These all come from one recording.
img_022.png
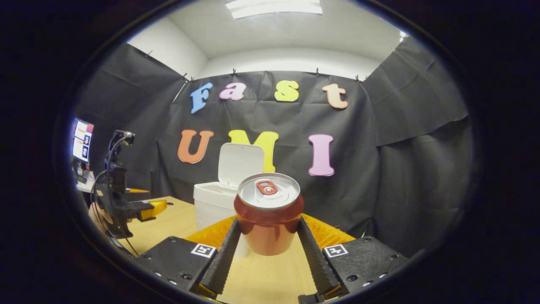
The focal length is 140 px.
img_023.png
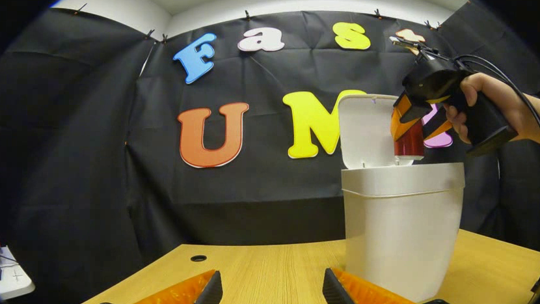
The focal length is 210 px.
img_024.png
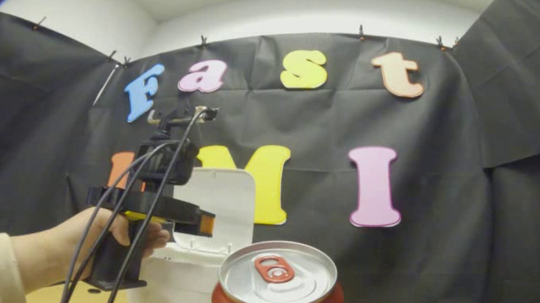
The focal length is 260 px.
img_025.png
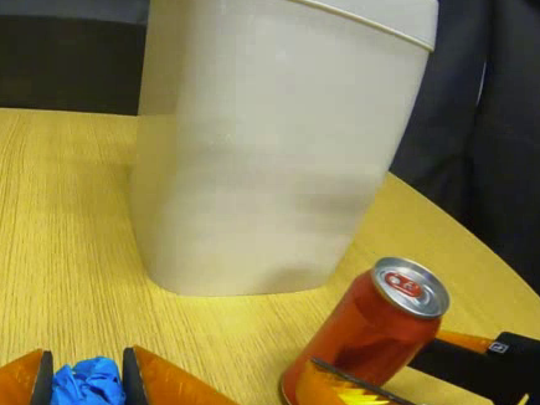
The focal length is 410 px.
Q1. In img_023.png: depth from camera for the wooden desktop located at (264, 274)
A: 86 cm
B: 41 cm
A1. B

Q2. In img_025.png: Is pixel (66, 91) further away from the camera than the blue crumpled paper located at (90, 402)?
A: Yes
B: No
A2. A

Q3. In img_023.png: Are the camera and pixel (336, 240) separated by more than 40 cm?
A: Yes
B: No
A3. A

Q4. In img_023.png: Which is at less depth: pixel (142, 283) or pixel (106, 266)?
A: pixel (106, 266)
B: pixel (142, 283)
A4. B

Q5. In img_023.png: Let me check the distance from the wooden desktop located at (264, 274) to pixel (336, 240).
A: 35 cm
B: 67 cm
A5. A

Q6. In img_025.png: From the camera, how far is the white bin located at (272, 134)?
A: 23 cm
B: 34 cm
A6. A

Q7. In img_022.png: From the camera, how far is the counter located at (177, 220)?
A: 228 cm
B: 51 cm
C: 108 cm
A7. B

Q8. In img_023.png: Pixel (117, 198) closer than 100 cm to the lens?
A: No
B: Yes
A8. B

